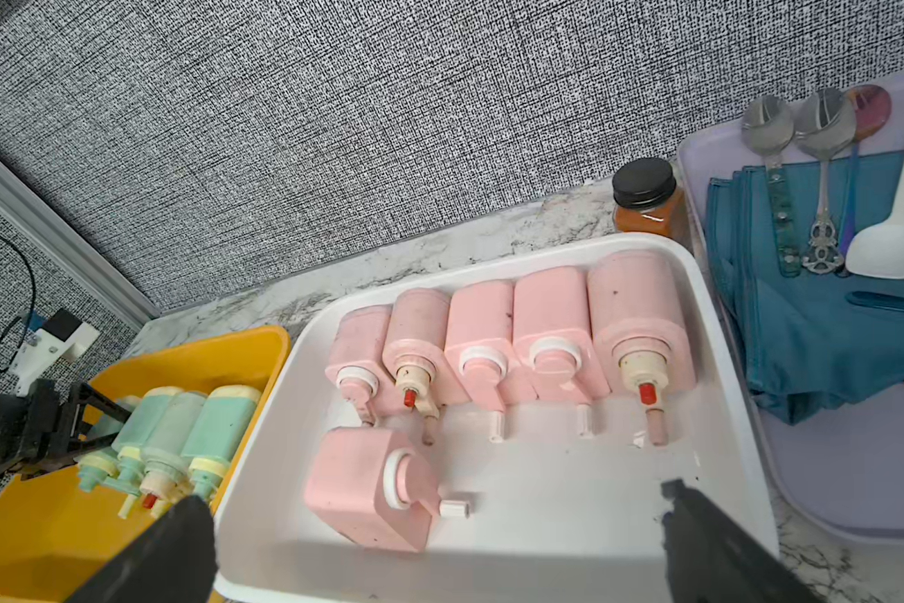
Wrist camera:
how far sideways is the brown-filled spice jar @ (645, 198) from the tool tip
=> right 151mm
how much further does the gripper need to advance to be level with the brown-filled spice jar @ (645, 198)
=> 264mm
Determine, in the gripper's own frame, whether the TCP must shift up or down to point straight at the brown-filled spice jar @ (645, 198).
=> down
